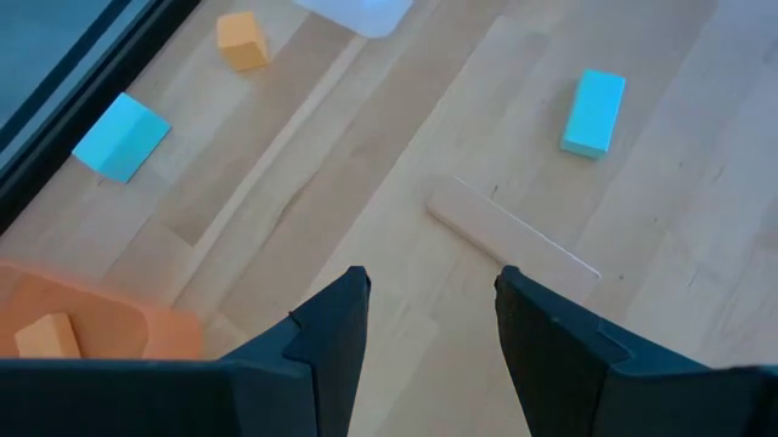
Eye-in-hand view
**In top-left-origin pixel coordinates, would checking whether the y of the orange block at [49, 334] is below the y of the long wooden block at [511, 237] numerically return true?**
no

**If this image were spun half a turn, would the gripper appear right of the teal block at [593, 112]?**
yes

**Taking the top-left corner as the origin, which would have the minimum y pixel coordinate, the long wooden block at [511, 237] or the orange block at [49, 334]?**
the long wooden block

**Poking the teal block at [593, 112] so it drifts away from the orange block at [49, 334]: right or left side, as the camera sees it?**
left

